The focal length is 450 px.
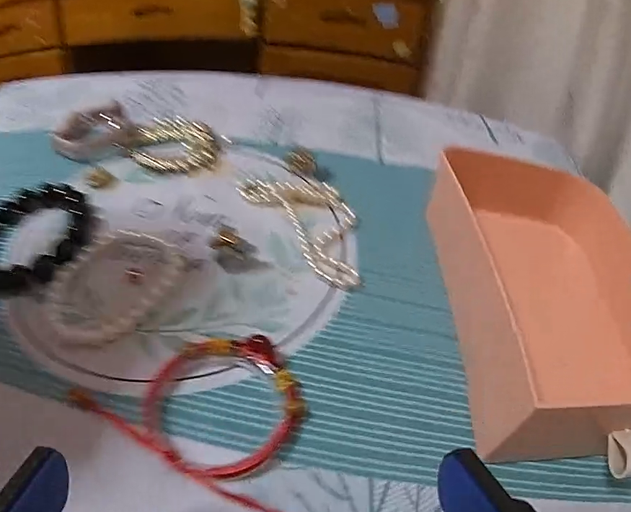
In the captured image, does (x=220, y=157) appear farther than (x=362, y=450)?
Yes

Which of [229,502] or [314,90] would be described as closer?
[229,502]

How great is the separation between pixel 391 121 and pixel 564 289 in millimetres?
213

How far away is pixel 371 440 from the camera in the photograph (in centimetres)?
16.7

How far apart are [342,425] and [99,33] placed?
106.4 cm

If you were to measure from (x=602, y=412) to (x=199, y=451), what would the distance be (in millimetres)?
160

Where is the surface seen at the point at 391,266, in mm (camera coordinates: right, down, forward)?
(43, 5, 244)

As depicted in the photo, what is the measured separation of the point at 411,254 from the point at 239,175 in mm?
125

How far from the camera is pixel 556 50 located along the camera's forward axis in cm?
47.1

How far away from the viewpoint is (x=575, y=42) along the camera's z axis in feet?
1.394

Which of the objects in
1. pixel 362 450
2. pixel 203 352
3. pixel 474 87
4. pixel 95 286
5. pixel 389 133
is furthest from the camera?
pixel 474 87

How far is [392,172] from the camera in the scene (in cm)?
31.7

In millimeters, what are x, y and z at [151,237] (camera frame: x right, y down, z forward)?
(-91, -12, 236)

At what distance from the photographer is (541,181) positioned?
0.903 feet

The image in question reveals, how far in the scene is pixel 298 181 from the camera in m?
0.295

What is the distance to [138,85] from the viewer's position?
41.0cm

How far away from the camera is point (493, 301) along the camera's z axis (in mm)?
177

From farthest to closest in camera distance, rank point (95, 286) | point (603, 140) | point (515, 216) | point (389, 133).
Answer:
point (603, 140) → point (389, 133) → point (515, 216) → point (95, 286)

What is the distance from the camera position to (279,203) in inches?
10.73

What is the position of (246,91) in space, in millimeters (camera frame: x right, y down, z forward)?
(-61, -161, 404)

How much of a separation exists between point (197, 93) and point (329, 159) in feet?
0.540

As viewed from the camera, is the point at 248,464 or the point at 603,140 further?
the point at 603,140

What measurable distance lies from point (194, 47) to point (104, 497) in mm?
1067
